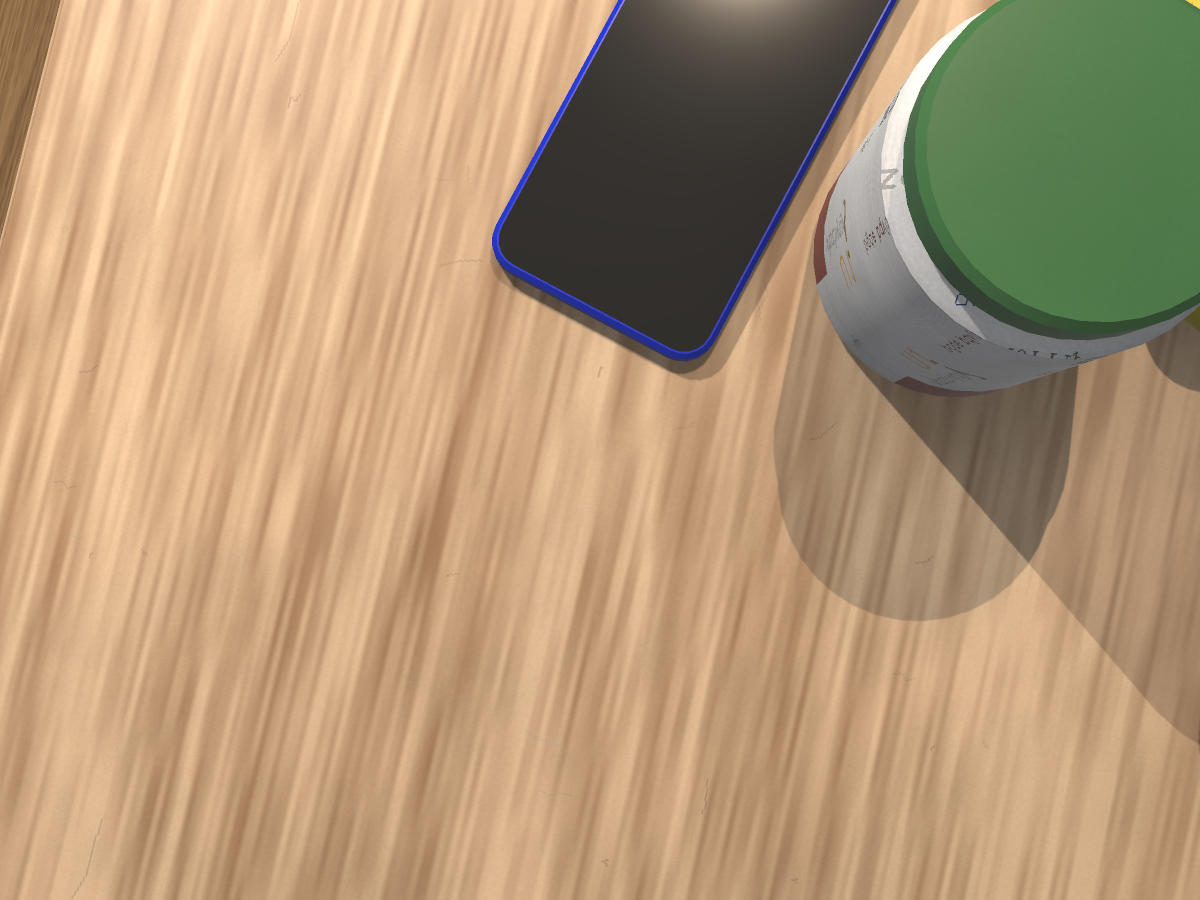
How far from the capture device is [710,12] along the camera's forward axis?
394 millimetres

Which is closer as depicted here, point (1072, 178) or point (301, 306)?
point (1072, 178)

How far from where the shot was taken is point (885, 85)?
15.79 inches

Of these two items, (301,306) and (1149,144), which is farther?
(301,306)

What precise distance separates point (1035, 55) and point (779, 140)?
118 millimetres

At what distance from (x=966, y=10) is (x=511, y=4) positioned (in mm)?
133

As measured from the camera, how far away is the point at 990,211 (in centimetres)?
27.9

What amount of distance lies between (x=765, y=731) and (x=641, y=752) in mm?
36

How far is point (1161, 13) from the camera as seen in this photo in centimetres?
28.1

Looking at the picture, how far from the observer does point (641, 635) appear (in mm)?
393

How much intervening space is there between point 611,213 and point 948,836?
0.201 meters

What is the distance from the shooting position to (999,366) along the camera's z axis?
320 millimetres

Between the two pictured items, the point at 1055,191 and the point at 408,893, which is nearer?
the point at 1055,191

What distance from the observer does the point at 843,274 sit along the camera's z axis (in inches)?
13.97

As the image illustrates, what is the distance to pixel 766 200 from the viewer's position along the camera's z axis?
1.283ft

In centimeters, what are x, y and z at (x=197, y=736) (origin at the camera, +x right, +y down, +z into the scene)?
(-11.4, 8.1, 39.2)

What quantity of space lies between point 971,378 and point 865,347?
0.037 m

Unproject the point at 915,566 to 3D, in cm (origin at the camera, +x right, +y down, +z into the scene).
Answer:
(9.0, 3.3, 39.4)

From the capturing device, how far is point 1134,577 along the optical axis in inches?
15.52

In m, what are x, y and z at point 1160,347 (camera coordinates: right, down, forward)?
(0.162, -0.030, 0.398)

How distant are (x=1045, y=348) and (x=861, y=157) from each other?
0.222 feet
